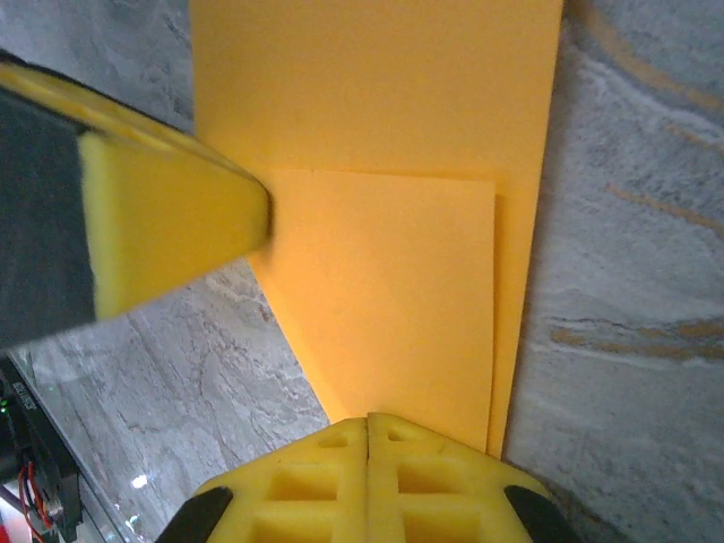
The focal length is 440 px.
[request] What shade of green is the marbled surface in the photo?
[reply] It's not green; it's mostly grey.
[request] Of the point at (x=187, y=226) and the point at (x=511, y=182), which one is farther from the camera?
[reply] The point at (x=187, y=226).
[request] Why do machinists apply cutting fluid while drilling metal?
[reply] It cools and lubricates the drill bit, which helps it cut cleanly and last longer.
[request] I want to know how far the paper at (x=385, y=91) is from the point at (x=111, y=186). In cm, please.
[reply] 5.1 cm.
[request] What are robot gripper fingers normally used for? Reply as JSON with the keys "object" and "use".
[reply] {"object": "gripper fingers", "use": "grasping and holding objects"}
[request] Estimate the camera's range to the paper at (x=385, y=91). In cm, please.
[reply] 7.7 cm.
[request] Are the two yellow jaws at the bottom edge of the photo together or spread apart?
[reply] Together
